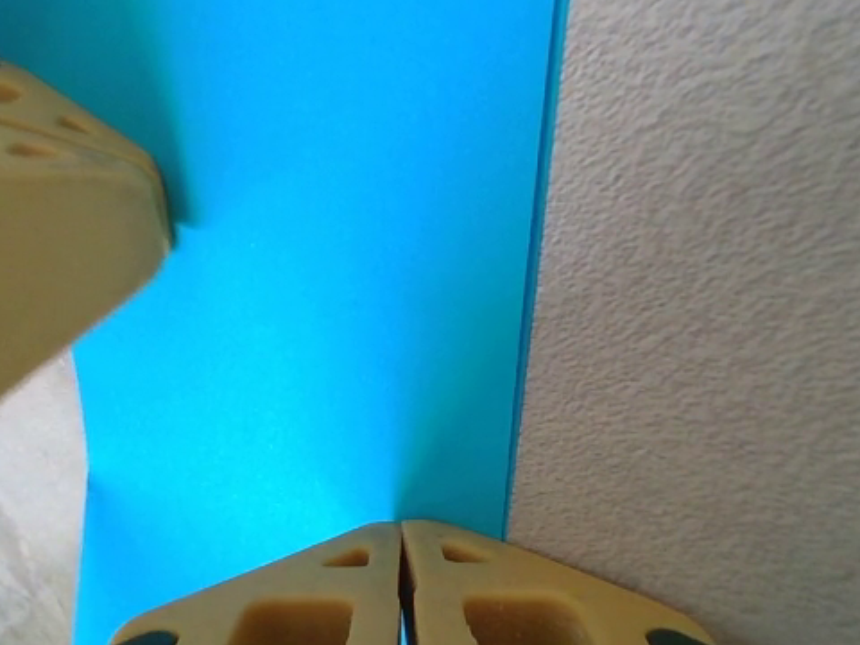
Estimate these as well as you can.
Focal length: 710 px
What's the vertical misalignment between the gripper heading and the teal-blue paper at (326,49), seen in the wrist cam? Give it in mm.
=> 63 mm up in the wrist view.
What's the distance from my viewpoint to the teal-blue paper? Give it in mm.
=> Roughly 71 mm from the viewpoint.
